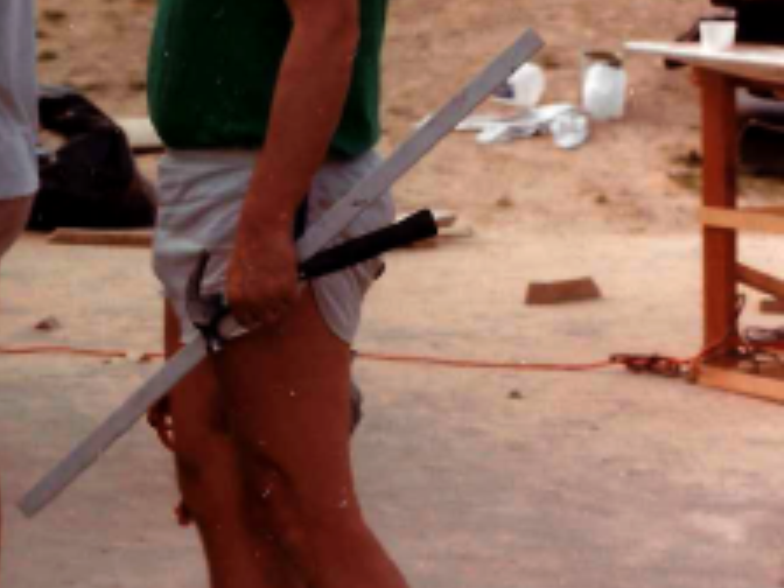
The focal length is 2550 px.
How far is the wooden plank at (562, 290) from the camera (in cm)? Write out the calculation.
Opposite edges: (523, 295), (600, 288)
Physical span ≈ 30.4 cm
Apparent span = √((600 − 523)² + (295 − 288)²) = 77 px
Depth = focal length × physical span ÷ apparent span = 2550 × 30.4 ÷ 77 = 1006.8 cm
